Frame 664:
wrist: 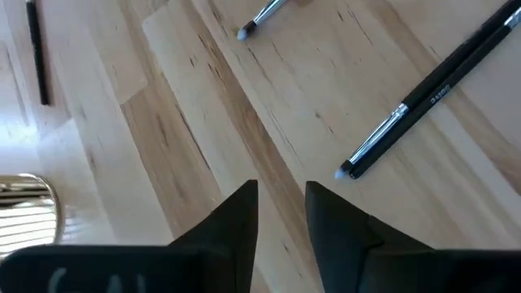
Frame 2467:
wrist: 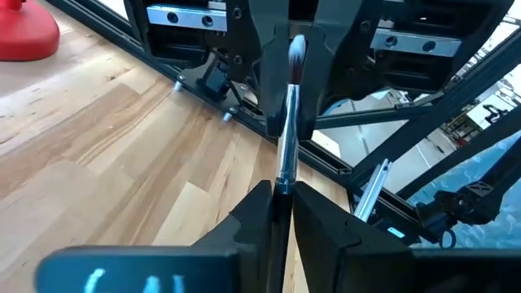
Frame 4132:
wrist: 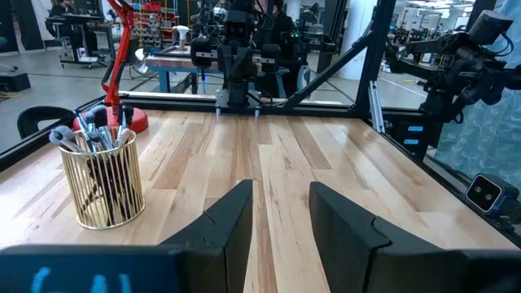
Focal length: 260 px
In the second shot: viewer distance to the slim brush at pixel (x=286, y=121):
96 millimeters.
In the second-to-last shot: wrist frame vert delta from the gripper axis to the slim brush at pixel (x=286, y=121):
32 millimeters up.
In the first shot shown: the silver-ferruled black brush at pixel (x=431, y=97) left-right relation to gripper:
Right.
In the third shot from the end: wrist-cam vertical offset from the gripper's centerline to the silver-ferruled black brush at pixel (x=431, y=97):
34 millimeters up.
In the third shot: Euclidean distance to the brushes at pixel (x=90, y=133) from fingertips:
270 millimeters.
